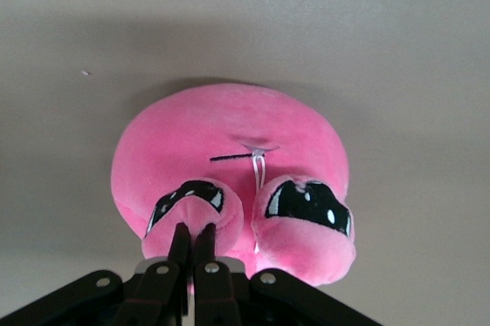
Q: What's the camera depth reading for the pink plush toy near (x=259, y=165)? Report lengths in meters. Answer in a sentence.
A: Measured from the camera, the pink plush toy near (x=259, y=165) is 0.199 m away.
